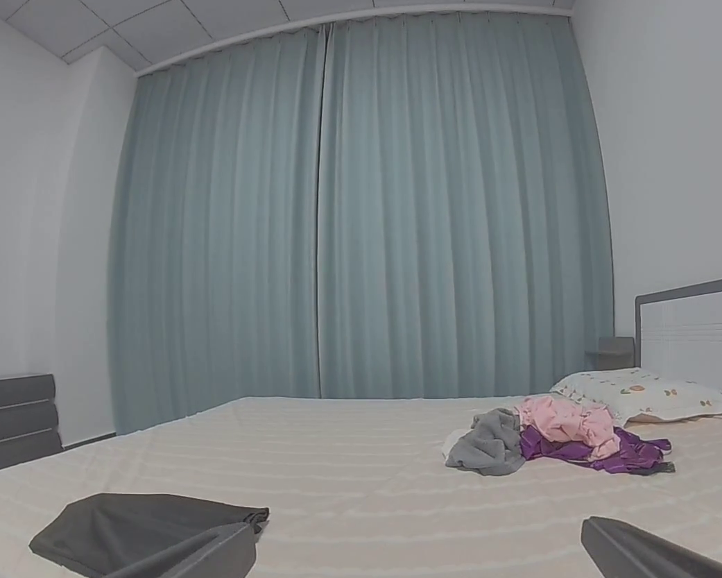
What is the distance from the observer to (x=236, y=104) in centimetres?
236.4

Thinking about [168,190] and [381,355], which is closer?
[381,355]

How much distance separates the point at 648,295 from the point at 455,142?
133.0 cm

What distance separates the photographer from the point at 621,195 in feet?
5.270

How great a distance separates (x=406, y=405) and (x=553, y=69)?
2.216m

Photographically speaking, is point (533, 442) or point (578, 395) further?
point (578, 395)

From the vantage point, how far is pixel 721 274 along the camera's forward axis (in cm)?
88.0

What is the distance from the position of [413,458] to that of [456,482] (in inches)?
7.07

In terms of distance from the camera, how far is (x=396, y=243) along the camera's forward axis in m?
1.999

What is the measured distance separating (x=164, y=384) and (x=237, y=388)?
0.577m

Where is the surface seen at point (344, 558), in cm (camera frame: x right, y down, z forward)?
(-3.0, 33.4, 37.6)

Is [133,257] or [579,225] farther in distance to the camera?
[133,257]

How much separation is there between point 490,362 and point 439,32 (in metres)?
2.140

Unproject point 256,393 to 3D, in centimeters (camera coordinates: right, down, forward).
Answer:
(-63.0, 60.1, 205.0)

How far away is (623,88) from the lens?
1.466 meters

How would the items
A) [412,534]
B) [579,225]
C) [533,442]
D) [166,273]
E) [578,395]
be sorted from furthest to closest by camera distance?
[166,273] > [579,225] > [578,395] > [533,442] > [412,534]

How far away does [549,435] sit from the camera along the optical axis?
0.662 m

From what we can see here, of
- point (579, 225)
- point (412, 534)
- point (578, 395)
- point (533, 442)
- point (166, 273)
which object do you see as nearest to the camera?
point (412, 534)

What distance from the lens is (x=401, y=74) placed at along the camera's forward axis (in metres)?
2.142

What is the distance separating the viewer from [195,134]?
7.897ft

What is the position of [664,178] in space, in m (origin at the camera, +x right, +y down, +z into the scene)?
(1.272, -0.532, 1.220)

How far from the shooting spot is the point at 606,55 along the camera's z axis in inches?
62.43

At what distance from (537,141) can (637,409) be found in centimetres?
166.0
